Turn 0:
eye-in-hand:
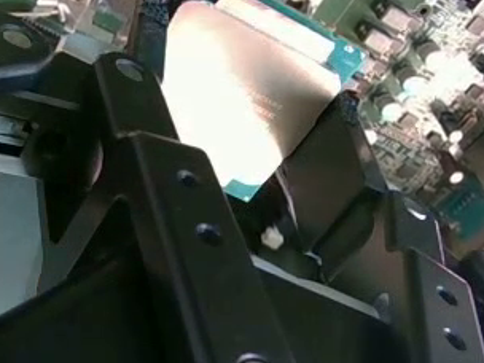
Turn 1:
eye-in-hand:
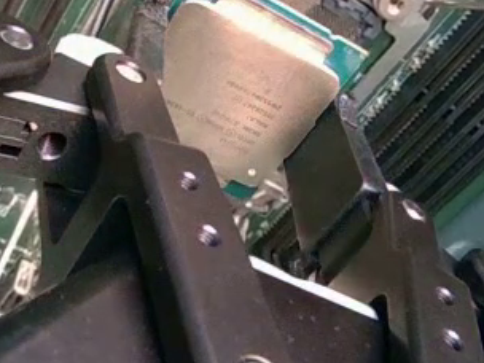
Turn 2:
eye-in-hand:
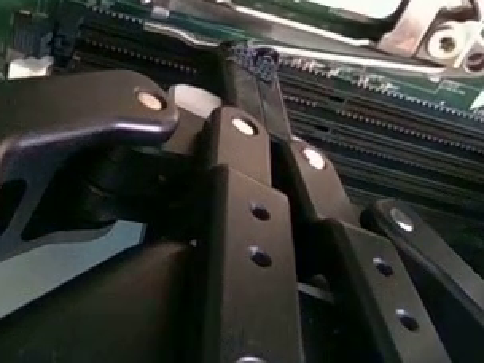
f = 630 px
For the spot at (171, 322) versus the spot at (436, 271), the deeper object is the spot at (436, 271).
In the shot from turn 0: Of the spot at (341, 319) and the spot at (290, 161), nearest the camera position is the spot at (341, 319).
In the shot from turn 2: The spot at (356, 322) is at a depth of 9 centimeters.
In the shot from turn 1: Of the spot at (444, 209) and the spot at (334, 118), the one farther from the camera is the spot at (444, 209).
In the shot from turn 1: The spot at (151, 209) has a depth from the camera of 8 centimeters.
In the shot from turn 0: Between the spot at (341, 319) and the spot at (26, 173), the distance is 6 centimeters.
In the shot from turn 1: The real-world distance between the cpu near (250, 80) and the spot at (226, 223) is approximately 7 centimeters.
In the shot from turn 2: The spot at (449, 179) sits 18 centimeters from the camera.
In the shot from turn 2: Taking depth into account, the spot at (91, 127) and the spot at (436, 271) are 6 centimeters apart.
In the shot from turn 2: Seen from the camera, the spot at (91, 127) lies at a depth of 10 centimeters.
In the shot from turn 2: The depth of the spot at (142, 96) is 11 centimeters.
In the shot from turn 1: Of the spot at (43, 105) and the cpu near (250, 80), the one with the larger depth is the cpu near (250, 80).
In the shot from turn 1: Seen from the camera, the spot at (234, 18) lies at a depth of 13 centimeters.
